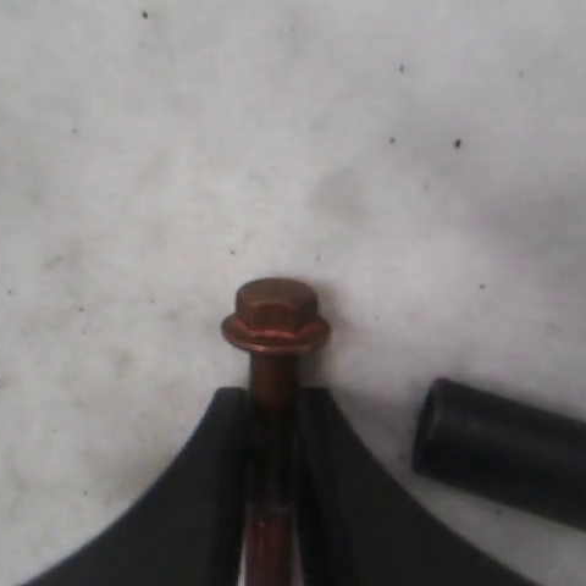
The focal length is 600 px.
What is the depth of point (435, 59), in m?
0.105
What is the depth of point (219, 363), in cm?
12.5
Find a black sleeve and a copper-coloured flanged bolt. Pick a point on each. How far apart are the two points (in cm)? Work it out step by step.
Black sleeve: at (528, 458), depth ≈ 9.9 cm
Copper-coloured flanged bolt: at (275, 321), depth ≈ 10.6 cm
Difference in the image plane ≈ 4.7 cm
Depth difference = 10.6 - 9.9 = 0.7 cm
Straight-line distance = sqrt(difference in the image plane^2 + depth difference^2) = sqrt(4.7^2 + 0.7^2) = 4.8 cm
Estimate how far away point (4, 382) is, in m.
0.139
